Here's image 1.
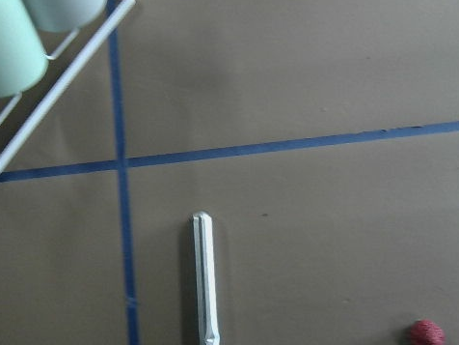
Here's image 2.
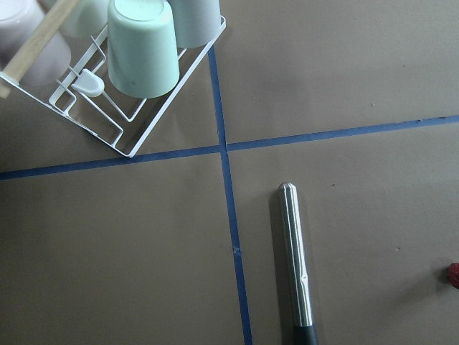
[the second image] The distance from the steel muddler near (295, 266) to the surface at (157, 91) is 257mm.
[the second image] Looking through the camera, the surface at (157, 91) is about 347mm away.
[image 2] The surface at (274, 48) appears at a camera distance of 455mm.
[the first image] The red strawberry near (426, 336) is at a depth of 385mm.
